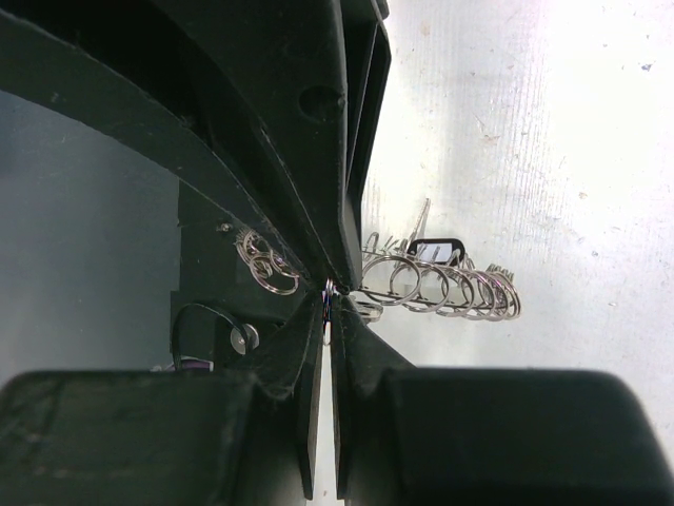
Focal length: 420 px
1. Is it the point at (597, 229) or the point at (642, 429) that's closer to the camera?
point at (642, 429)
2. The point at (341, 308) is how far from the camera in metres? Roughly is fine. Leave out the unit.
0.13
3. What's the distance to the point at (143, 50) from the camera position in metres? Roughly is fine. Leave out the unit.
0.07
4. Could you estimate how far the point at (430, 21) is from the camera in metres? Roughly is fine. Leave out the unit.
0.32
